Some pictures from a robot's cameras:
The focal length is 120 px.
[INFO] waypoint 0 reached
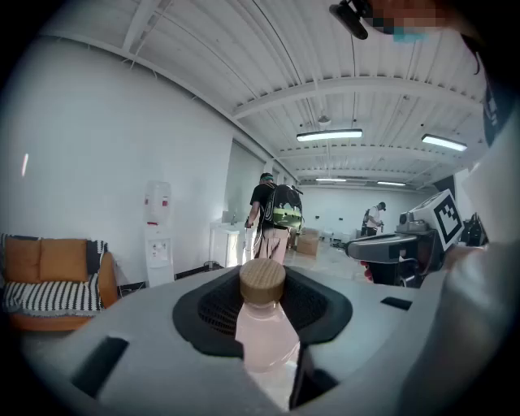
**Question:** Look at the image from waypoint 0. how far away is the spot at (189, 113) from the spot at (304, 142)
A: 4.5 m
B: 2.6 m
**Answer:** B

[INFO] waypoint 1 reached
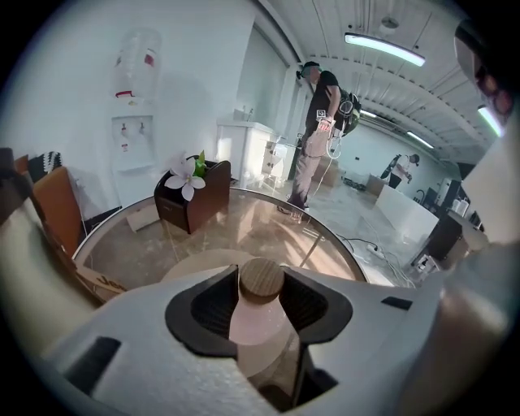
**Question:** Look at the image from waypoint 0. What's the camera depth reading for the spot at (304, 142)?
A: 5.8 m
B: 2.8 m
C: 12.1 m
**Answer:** B

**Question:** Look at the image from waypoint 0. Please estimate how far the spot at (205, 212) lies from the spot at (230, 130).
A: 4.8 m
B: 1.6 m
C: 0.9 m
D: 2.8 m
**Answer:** B

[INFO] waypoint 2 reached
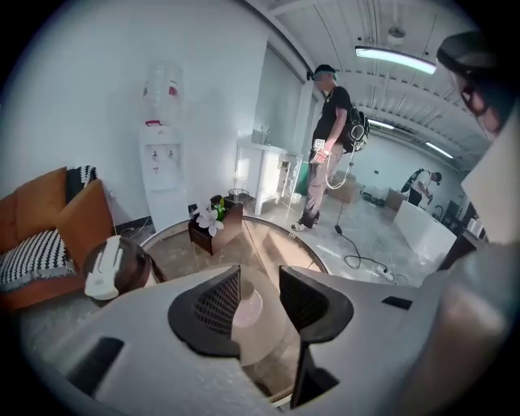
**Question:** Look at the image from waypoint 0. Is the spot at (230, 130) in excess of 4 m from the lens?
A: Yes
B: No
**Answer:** B

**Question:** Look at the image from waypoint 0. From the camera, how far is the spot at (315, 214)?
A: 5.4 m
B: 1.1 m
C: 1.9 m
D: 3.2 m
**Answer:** A

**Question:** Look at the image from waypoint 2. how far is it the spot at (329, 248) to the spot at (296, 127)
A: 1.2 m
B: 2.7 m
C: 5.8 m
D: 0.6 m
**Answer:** B

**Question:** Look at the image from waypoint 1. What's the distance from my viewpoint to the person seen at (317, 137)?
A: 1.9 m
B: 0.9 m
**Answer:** B

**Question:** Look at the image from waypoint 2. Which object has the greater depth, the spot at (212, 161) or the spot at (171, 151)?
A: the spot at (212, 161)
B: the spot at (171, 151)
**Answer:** A

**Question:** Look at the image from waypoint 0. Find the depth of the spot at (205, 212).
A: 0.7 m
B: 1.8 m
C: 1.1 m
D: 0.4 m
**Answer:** B

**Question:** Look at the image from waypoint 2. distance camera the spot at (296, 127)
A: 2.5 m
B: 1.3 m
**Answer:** A

